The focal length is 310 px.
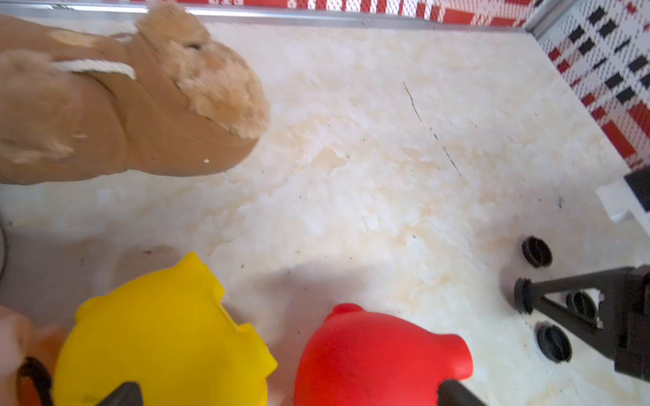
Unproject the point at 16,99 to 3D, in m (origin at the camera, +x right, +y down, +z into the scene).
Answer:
(-0.132, -0.041, 0.118)

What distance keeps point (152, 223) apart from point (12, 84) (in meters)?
0.143

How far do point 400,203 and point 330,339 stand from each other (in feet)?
0.663

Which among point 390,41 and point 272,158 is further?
point 390,41

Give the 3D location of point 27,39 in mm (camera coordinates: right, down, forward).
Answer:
(-179, -92, 170)

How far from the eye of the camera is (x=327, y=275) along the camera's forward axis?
28.4 cm

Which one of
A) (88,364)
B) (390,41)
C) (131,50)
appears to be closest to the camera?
(88,364)

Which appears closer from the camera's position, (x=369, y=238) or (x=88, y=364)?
(x=88, y=364)

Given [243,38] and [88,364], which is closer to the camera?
[88,364]

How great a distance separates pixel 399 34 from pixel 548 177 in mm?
289

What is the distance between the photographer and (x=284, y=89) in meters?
0.370

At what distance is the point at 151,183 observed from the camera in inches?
10.22

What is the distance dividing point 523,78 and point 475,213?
0.317m

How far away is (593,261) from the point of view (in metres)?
0.426

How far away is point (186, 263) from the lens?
15.7cm

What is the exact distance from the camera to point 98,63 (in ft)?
0.563

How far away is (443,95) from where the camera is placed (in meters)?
0.477

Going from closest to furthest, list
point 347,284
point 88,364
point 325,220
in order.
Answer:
point 88,364, point 347,284, point 325,220

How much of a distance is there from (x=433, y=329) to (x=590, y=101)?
611 mm

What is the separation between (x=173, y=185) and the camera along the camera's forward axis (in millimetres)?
267

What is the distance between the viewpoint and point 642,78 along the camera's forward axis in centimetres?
60.2

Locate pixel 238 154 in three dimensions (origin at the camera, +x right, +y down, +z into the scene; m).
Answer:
(-0.069, -0.035, 0.238)

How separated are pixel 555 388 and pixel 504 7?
0.619 metres
